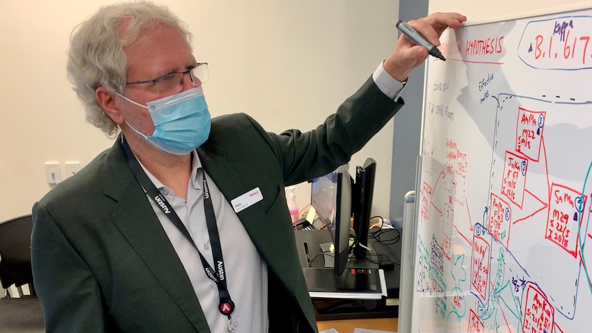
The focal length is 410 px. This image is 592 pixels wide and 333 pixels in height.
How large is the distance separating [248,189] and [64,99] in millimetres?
1704

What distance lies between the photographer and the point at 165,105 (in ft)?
3.20

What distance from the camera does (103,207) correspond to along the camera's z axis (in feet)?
3.02

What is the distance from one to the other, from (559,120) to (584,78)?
0.08 meters

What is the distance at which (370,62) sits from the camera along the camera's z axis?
7.54 ft

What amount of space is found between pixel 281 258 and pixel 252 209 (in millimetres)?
153

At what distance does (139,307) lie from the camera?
0.90 m

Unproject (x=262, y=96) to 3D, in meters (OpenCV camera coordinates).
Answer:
(-0.19, -0.40, 2.32)

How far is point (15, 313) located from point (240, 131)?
1592 mm

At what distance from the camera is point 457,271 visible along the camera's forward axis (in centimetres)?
99

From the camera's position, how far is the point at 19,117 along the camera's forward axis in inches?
88.6

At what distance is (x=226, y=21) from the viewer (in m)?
2.20

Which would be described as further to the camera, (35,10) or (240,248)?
(35,10)

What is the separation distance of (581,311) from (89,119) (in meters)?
1.10

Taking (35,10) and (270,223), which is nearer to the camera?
(270,223)

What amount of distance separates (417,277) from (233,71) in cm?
153

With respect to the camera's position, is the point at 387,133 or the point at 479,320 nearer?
the point at 479,320

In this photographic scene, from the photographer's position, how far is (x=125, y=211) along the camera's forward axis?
929 millimetres

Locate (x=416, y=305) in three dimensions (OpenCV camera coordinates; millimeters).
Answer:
(370, 428, 1245)

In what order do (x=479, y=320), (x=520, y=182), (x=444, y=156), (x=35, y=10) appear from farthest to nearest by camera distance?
(x=35, y=10) → (x=444, y=156) → (x=479, y=320) → (x=520, y=182)

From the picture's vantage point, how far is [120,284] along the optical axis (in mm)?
888

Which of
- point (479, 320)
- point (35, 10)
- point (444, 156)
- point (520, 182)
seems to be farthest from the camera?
point (35, 10)

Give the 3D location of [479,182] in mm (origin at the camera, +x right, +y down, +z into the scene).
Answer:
(394, 34, 870)
